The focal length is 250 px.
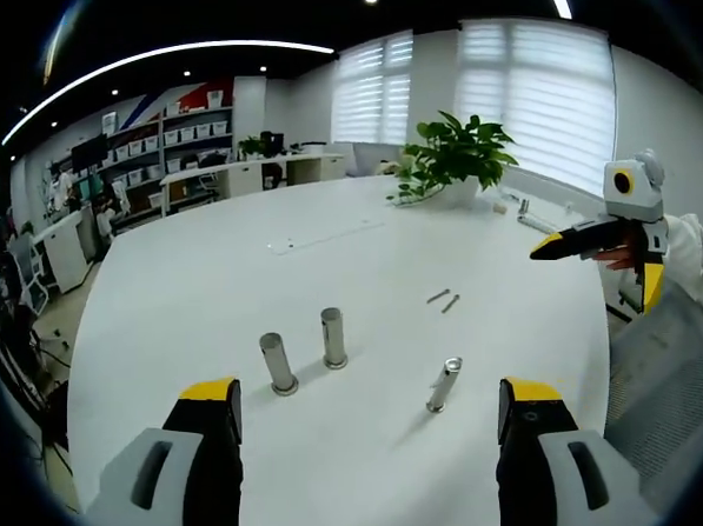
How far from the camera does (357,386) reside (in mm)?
218

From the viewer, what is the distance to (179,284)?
0.364 m

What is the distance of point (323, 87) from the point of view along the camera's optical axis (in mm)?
3720

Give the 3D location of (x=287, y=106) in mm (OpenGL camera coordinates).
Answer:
(-1446, 3473, -4623)

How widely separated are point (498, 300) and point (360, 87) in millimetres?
3866

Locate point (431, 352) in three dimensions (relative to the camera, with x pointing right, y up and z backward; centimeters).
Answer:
(8.9, -9.9, -25.5)

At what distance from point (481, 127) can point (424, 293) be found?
0.717 meters

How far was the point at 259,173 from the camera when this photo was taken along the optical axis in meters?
2.581

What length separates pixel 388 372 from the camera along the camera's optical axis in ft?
0.764

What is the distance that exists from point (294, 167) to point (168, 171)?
100.35 inches

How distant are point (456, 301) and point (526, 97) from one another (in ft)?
8.212

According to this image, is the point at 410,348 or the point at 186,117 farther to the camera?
the point at 186,117

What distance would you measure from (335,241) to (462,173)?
531 mm

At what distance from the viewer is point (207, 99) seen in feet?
11.178

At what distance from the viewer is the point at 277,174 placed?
3779 millimetres

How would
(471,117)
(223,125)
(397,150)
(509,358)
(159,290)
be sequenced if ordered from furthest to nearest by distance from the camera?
(223,125), (397,150), (471,117), (159,290), (509,358)

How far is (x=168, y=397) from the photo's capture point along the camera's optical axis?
179 millimetres

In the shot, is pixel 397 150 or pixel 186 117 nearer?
pixel 397 150

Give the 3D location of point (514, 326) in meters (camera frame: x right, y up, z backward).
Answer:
(0.225, -0.086, -0.285)

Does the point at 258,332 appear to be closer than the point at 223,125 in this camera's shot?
Yes

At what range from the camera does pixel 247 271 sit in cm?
40.5

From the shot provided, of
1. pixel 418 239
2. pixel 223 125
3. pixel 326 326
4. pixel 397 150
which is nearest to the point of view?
pixel 326 326
